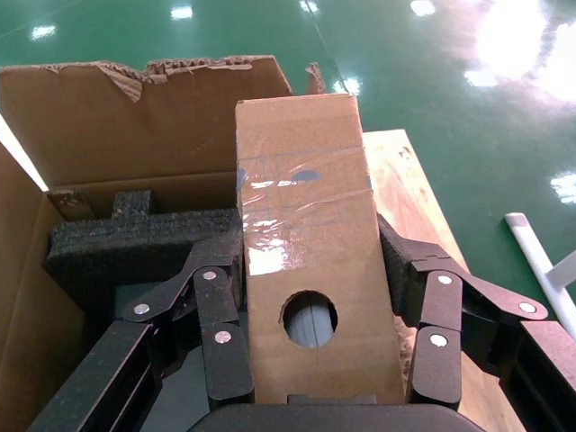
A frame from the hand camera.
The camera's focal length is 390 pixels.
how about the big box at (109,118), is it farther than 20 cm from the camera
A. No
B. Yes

B

